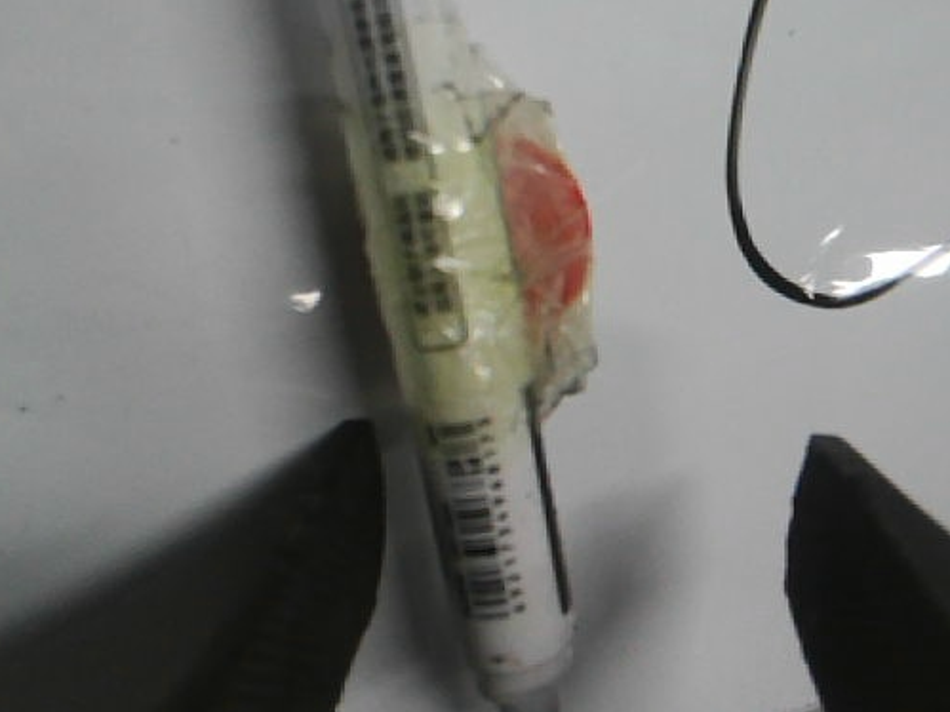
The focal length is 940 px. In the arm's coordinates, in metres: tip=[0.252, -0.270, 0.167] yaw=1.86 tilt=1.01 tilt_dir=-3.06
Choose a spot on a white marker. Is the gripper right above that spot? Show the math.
White marker: pixel (455, 328)
Spot straight below the gripper: (567, 516)
Error right in the image ≈ -0.021 m
Error up in the image ≈ 0.013 m
Image right, in the arm's axes = (cos(yaw), sin(yaw)) = (cos(1.86), sin(1.86)) = (-0.285, 0.958)
Image up, in the arm's axes = (-sin(yaw), cos(yaw)) = (-0.958, -0.285)
Move = error right × image right + error up × image up = -0.021 × (-0.285, 0.958) + 0.013 × (-0.958, -0.285) = (-0.006, -0.024) m
New position = tip + move = (0.252, -0.270) + (-0.006, -0.024) = (0.246, -0.294) m
Distance to move = √((-0.006)² + (-0.024)²) = 0.025 m
Lined up (within 0.02 m)? 0.025 ≥ 0.02, so no
